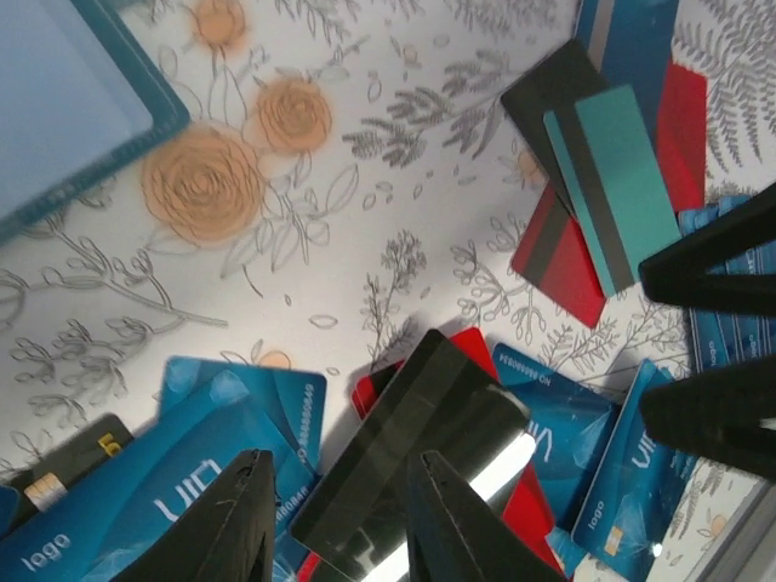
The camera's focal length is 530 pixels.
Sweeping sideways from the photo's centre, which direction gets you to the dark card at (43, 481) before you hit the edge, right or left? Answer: Left
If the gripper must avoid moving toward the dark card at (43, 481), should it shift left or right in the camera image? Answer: Right
